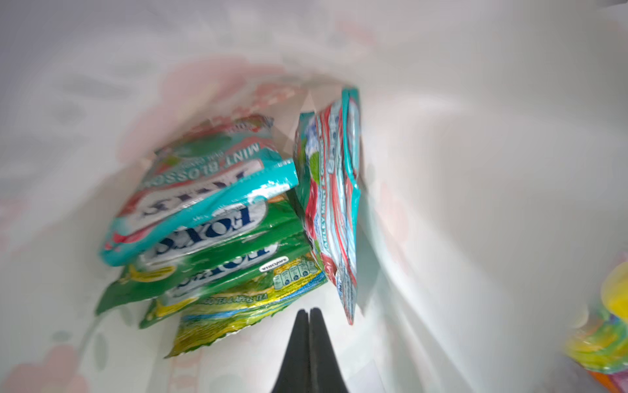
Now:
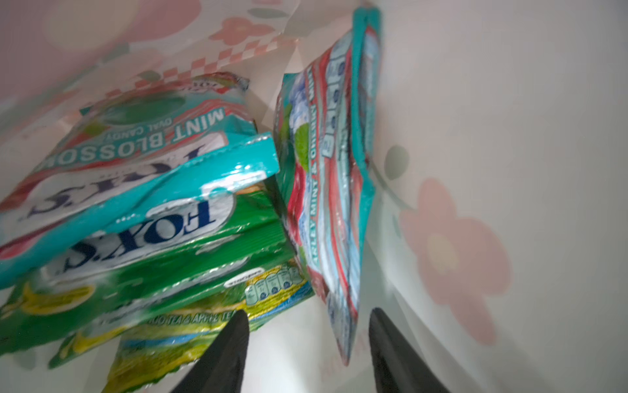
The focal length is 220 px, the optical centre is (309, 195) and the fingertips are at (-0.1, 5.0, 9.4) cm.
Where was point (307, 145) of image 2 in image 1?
[318, 166]
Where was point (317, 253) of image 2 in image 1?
[326, 239]
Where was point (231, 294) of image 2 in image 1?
[262, 282]
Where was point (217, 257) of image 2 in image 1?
[256, 244]
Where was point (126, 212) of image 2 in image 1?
[201, 213]
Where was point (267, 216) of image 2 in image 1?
[290, 217]
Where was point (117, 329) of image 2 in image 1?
[186, 300]
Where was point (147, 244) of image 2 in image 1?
[208, 238]
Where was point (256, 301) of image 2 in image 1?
[282, 286]
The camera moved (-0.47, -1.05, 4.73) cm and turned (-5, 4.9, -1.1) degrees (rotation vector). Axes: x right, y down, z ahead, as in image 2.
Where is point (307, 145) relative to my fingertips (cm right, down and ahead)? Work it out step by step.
In image 1: (318, 166)
Lens distortion: small
Corrected for the turn = (318, 166) rotated by (5, -4.9, 1.1) degrees = (300, 146)
Parallax in x = 300 - 307 = -7 px, too small to triangulate
Estimated depth ≈ 10.8 cm
Right of the camera ≈ -0.1 cm
Down from the camera ≈ -2.3 cm
From the fingertips = (right, down, depth) - fingertips = (-0.1, -2.3, 10.8) - (-0.1, 5.0, 9.4) = (0.0, -7.3, 1.4) cm
Would the fingertips close on that exact spot? no
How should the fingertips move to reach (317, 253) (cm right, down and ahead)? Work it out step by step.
In image 1: (326, 239)
Lens distortion: small
Corrected for the turn = (326, 239) rotated by (5, -4.9, 1.1) degrees = (306, 219)
Parallax in y = 219 - 253 = -34 px
Pixels from centre = 219 - 195 = 24 px
Depth = (focal length · move down - pixels from centre · move ahead) / parallax = (220 · (-1.05) - 24 · 4.73) / (-34) = (-231 - 113.52) / (-34) = -344.52 / (-34) = 10.1 cm
Right of the camera ≈ 0.4 cm
Down from the camera ≈ 2.5 cm
From the fingertips = (right, down, depth) - fingertips = (0.4, 2.5, 10.1) - (-0.1, 5.0, 9.4) = (0.5, -2.5, 0.7) cm
Would the fingertips close on that exact spot? no
